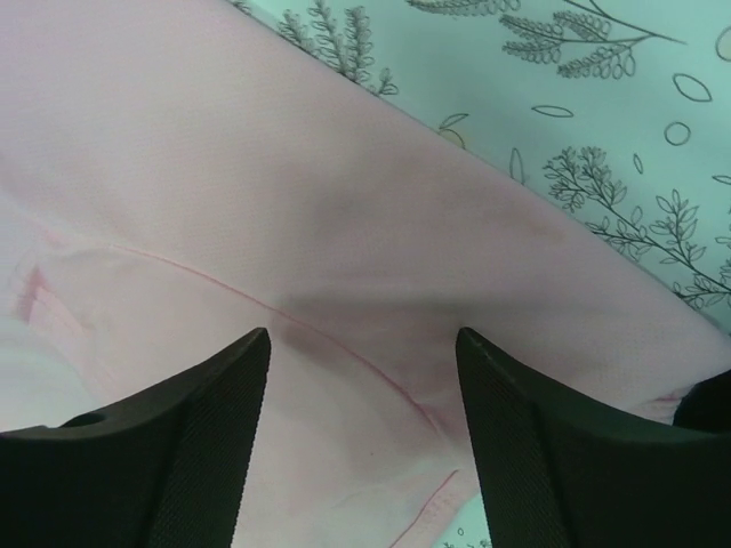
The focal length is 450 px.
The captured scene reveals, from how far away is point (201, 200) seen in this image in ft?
0.509

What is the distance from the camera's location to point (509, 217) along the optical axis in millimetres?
137

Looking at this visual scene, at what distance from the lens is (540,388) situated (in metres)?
0.092

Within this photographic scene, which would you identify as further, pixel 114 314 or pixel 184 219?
pixel 114 314

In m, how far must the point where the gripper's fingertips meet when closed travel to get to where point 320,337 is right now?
0.024

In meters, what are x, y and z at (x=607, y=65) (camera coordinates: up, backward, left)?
(0.056, -0.116, -0.063)

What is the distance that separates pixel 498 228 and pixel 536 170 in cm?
2.0

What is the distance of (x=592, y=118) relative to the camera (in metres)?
0.122

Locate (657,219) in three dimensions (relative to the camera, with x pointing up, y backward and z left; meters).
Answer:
(0.017, -0.129, -0.084)

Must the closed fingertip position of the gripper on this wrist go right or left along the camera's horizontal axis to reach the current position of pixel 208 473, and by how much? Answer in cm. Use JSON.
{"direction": "left", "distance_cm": 3.1}

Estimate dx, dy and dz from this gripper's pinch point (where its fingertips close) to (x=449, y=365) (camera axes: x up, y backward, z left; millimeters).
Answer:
(-12, -12, -31)

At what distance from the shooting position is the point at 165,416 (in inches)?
3.01

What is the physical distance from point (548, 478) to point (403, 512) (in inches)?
5.44

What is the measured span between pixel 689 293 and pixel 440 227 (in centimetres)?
7.8

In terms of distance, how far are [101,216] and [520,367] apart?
15.4 cm

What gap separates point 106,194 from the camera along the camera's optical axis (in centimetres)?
16.1

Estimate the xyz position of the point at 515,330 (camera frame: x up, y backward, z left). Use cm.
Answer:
(-1.7, -15.1, -5.1)

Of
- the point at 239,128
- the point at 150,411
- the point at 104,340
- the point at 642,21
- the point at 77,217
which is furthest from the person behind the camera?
the point at 104,340

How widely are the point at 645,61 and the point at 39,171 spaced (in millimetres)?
199

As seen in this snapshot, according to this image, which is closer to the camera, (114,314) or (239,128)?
(239,128)

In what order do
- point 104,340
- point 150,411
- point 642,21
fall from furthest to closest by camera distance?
point 104,340
point 642,21
point 150,411

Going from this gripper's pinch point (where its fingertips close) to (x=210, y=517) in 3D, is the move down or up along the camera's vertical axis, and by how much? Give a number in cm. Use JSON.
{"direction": "down", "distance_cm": 3.1}

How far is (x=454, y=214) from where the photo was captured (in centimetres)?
14.0

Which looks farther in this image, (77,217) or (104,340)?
(104,340)

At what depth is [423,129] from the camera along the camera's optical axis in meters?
0.132

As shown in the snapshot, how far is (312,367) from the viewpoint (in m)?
0.173

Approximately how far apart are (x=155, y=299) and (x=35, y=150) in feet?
0.221
